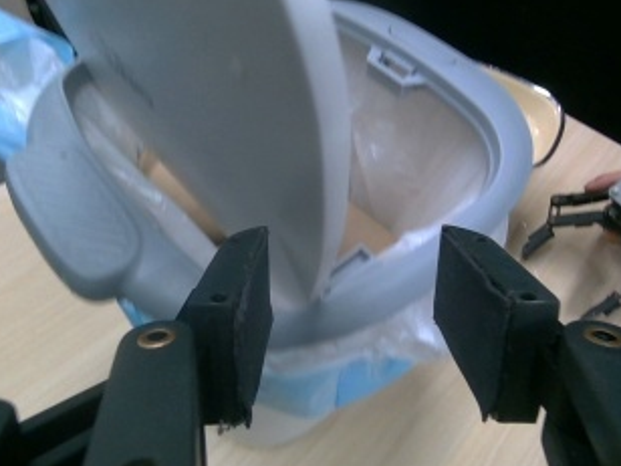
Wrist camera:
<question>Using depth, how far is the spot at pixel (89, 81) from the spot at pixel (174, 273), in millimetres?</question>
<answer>118 mm</answer>
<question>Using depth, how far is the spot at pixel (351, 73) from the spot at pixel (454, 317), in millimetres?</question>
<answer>199 mm</answer>
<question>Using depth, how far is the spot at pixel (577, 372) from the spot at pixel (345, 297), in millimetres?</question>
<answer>87 mm</answer>
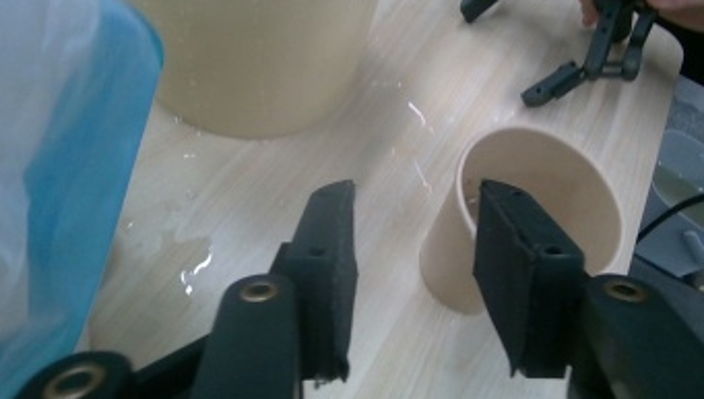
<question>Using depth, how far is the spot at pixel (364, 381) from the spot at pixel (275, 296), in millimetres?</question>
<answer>159 mm</answer>
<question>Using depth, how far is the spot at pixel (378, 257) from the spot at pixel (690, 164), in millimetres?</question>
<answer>845 mm</answer>
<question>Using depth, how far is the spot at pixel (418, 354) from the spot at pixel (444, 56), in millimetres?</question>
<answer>211 mm</answer>
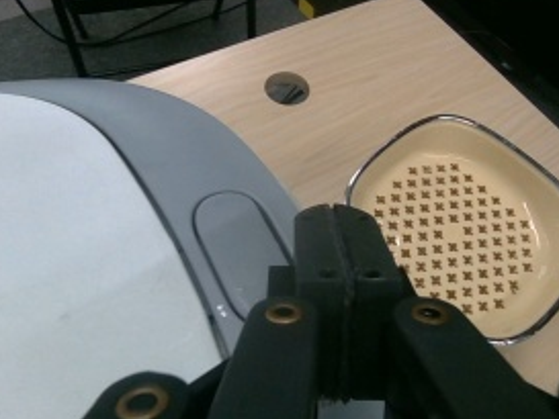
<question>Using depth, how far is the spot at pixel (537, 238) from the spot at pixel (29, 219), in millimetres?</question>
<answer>306 mm</answer>
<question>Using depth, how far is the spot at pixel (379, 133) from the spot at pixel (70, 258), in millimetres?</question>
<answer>404 mm</answer>
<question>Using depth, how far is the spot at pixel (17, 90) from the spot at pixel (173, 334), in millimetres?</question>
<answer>93 mm</answer>
